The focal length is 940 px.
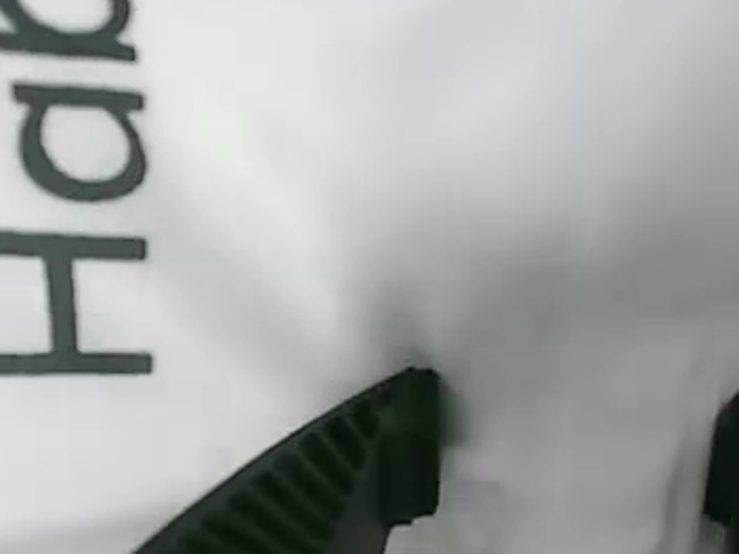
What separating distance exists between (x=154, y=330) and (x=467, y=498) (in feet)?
0.149

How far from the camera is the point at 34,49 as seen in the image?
0.109m

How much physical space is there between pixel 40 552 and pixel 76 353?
2.8 centimetres

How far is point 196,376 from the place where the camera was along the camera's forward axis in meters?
0.122

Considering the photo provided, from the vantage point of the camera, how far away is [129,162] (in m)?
0.114

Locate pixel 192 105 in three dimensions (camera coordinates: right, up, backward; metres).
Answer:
(-0.020, 0.020, -0.112)

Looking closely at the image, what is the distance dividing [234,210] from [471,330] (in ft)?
0.107

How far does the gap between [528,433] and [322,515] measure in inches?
1.28

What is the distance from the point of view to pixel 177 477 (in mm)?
125

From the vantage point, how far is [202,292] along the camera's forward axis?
0.119 m

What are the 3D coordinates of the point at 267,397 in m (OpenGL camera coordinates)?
(-0.013, -0.015, -0.124)

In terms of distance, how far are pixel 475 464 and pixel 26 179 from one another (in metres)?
0.065

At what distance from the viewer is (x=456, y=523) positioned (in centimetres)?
12.6

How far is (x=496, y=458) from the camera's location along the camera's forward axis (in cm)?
12.3

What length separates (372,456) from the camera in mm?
113

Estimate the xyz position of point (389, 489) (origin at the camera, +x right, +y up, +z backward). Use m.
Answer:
(0.003, -0.026, -0.119)

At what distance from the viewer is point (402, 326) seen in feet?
0.397
